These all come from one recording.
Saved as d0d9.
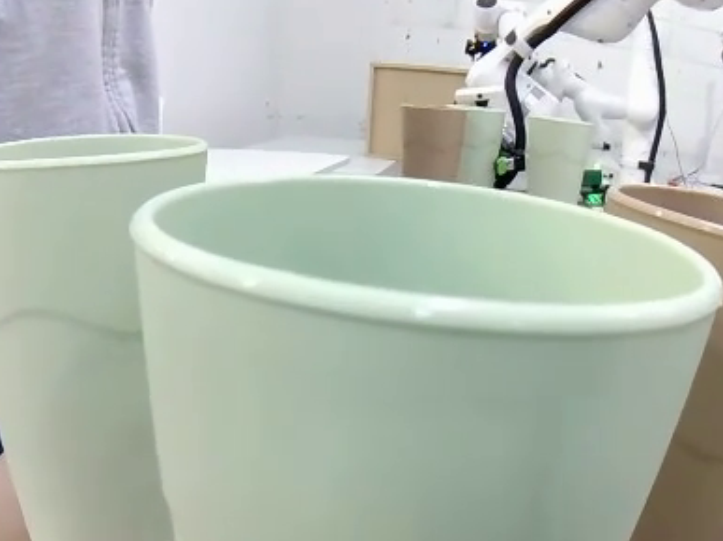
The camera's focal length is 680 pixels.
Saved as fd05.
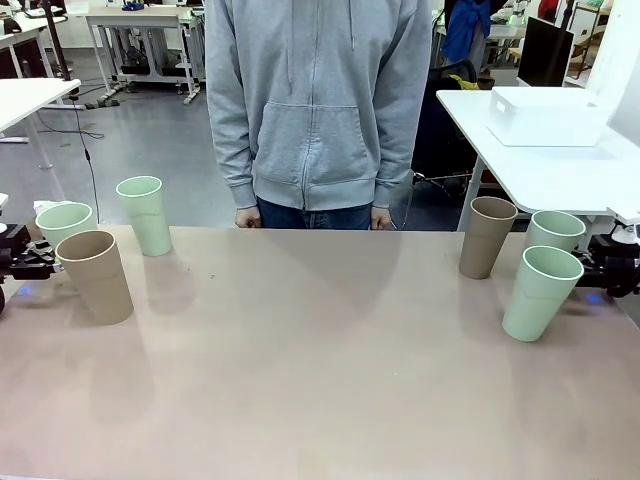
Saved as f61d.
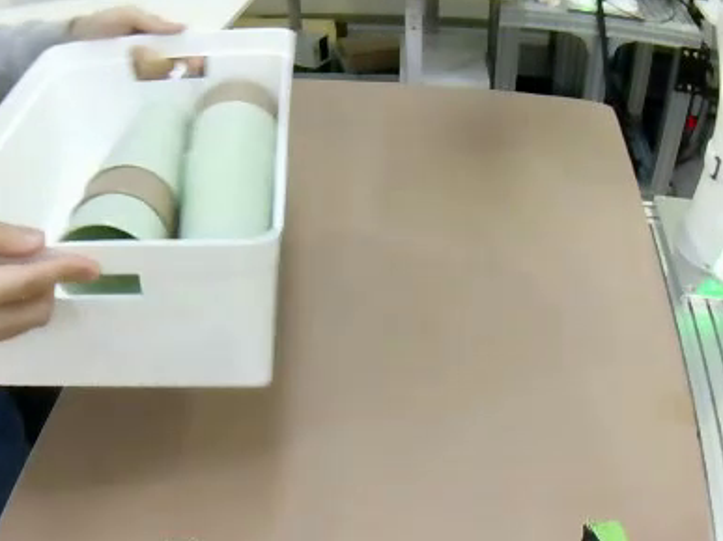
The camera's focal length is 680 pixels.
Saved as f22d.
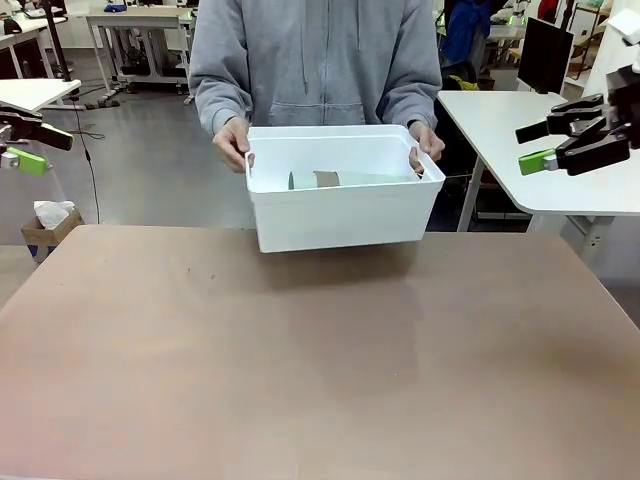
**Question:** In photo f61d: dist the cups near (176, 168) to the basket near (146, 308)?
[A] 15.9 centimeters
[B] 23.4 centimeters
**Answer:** [A] 15.9 centimeters

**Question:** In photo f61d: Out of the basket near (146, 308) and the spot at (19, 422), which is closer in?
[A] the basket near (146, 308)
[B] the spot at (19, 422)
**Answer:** [A] the basket near (146, 308)

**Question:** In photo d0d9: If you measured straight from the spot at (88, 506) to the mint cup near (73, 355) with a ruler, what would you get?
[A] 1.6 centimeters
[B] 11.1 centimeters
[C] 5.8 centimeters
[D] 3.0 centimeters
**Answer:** [C] 5.8 centimeters

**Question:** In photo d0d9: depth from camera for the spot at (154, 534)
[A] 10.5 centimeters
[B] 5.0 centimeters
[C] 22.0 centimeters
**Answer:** [C] 22.0 centimeters

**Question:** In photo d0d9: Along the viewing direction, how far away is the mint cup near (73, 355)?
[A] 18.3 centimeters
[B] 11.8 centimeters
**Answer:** [A] 18.3 centimeters

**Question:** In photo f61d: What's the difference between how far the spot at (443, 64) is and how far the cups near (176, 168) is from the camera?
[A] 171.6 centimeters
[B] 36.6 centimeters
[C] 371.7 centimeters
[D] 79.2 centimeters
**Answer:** [A] 171.6 centimeters

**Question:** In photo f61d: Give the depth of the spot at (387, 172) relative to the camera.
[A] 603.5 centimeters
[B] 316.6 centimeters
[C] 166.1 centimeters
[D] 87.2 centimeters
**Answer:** [D] 87.2 centimeters

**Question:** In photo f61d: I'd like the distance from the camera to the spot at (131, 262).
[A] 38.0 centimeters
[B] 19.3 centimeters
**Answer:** [A] 38.0 centimeters

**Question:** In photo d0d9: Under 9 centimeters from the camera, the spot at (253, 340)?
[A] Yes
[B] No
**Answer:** [A] Yes

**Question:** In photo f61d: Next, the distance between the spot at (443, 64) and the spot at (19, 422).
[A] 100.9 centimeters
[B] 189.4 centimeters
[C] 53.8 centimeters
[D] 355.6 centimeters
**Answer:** [B] 189.4 centimeters

